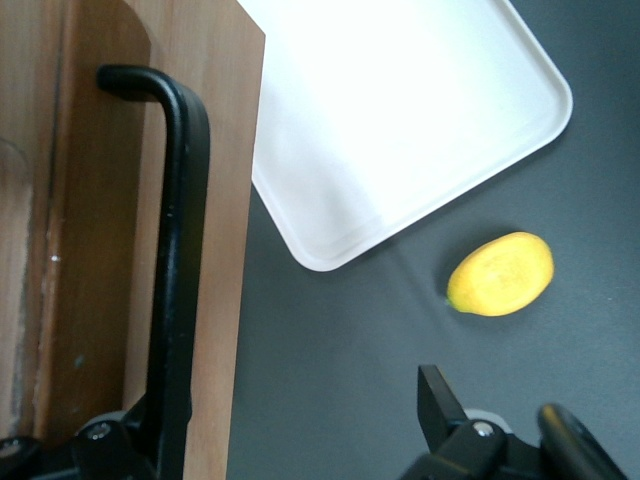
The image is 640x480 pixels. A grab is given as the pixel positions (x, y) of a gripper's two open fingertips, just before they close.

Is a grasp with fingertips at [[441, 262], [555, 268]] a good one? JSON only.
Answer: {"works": true}

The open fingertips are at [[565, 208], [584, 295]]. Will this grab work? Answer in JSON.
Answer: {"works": false, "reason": "misses"}

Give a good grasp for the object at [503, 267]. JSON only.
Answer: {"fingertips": [[472, 234], [517, 315]]}

